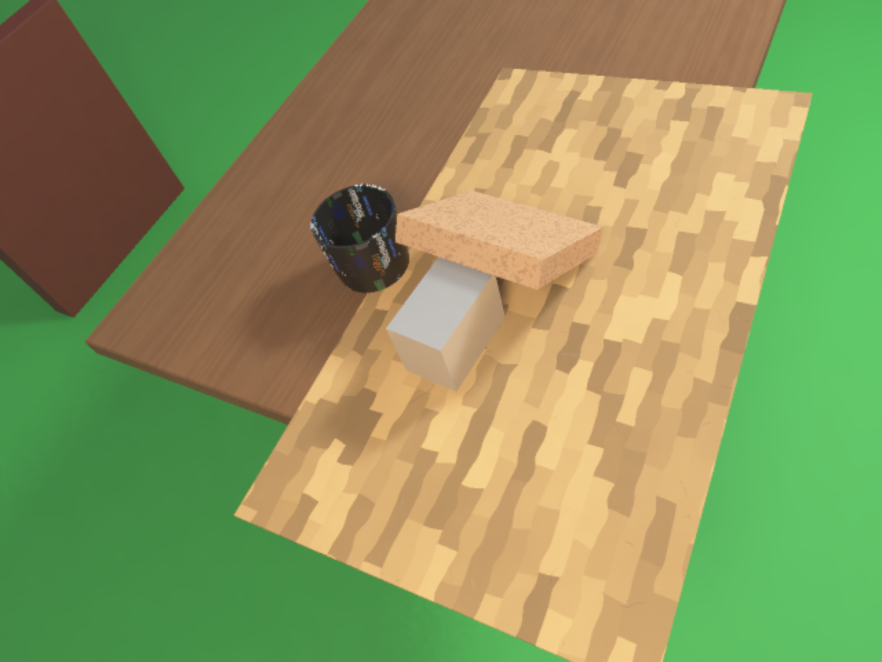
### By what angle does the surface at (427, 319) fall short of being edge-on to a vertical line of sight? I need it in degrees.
90

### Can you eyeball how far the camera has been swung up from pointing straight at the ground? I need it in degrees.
38

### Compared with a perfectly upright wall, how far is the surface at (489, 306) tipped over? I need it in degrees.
0

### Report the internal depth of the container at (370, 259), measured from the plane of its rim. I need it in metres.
0.08

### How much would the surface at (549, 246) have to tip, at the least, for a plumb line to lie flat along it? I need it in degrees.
57

